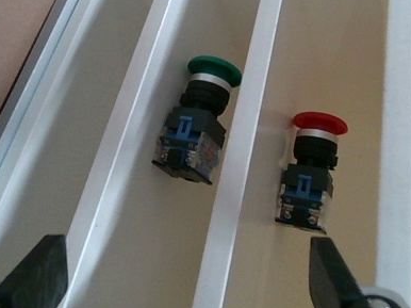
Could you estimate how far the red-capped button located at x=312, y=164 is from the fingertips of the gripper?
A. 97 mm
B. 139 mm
B. 139 mm
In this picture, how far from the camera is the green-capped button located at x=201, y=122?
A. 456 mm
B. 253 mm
B. 253 mm
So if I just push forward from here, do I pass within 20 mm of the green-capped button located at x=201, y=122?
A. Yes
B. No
B. No
